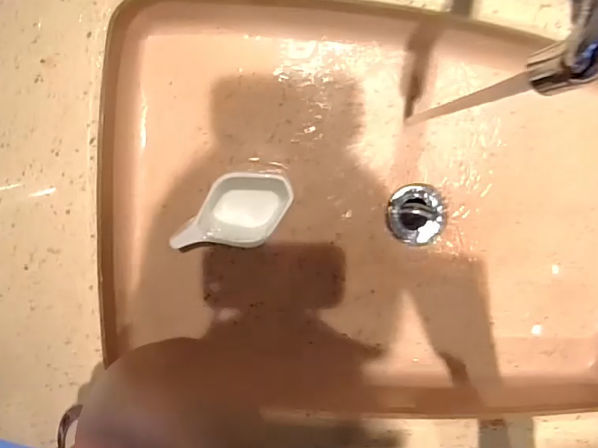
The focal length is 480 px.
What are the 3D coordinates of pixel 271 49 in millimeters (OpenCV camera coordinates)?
(-26, -171, 446)

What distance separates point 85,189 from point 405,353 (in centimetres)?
36.5

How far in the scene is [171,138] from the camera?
45.9 centimetres

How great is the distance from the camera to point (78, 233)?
367 mm

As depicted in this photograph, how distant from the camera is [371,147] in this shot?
463mm

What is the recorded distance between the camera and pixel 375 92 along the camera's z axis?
45.3 cm

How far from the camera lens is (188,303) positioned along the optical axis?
48.7 cm

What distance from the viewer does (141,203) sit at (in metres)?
0.469

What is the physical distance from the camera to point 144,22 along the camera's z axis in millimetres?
420

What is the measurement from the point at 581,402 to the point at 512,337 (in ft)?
0.400

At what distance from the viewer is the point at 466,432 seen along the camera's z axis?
40.6cm

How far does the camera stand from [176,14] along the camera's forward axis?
429 millimetres

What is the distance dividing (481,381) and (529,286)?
123mm

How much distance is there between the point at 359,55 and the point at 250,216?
0.190 meters

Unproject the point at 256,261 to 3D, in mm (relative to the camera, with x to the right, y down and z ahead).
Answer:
(-43, 39, 485)

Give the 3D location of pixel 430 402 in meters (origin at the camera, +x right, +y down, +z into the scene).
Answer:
(0.140, 0.187, 0.467)
